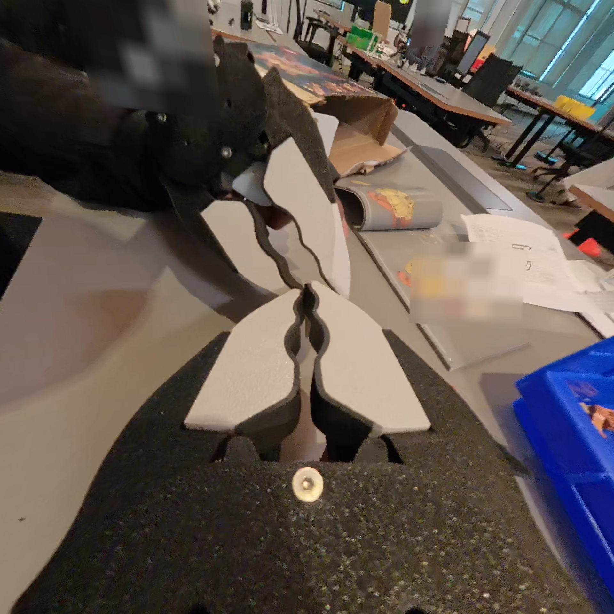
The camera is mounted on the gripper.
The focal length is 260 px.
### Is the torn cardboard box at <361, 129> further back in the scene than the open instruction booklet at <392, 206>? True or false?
True.

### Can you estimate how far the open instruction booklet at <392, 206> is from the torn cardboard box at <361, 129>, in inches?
About 14.2 in.

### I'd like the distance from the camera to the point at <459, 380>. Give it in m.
About 0.223 m.

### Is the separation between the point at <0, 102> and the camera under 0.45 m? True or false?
True.

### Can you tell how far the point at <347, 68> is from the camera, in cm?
About 383.0 cm.

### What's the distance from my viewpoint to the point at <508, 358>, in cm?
About 25.3 cm.

